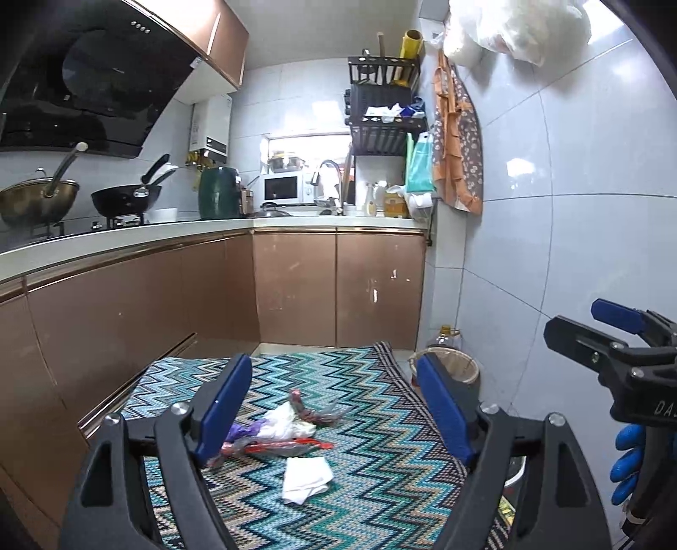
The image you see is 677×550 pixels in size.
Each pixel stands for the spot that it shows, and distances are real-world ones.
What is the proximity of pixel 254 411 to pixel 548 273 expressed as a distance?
726mm

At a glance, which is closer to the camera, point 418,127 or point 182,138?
point 418,127

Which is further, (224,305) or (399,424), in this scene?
(224,305)

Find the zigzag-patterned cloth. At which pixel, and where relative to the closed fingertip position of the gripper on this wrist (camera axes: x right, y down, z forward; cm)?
(364, 423), offset (4.9, 20.0, 26.4)

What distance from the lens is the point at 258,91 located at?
5.276 ft

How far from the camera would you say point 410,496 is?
0.24 meters

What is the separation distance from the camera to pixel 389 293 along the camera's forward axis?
1.33m

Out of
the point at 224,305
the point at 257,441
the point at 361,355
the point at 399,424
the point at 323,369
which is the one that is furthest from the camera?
the point at 224,305

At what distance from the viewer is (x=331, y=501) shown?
244 millimetres

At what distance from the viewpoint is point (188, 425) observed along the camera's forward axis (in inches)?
2.66

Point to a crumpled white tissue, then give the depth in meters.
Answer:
(305, 479), 0.265 meters

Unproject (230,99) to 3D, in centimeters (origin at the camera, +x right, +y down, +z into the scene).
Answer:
(-80.0, -141.7, 149.1)

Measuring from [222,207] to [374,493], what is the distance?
143.8 centimetres

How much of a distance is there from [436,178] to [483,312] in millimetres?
551

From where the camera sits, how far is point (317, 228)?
128.1 centimetres

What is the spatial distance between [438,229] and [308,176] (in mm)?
1053

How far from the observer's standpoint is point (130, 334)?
50.7cm

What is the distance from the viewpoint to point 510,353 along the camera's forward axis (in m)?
0.64

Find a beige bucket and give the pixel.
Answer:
(448, 370)

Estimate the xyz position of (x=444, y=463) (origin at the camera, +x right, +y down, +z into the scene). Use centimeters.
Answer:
(15.9, 25.9, 28.6)
